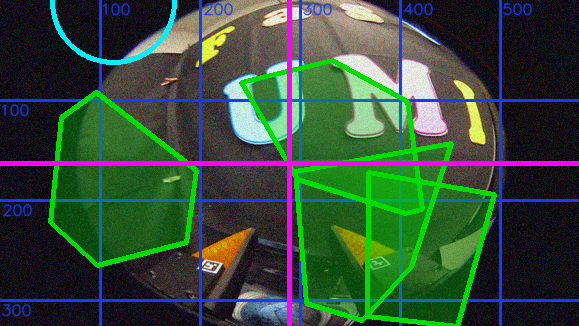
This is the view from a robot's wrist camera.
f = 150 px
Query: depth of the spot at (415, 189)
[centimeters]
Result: That's 34.5 cm.
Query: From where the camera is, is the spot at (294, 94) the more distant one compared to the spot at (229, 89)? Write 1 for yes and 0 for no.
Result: 0
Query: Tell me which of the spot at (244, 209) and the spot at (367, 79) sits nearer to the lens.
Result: The spot at (367, 79), it seems.
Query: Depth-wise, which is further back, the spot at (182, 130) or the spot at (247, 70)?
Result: The spot at (182, 130), it's more distant.
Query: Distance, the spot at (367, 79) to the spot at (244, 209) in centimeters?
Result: It's about 72.8 cm.
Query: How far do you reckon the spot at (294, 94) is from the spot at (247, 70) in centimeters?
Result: About 25.4 cm apart.
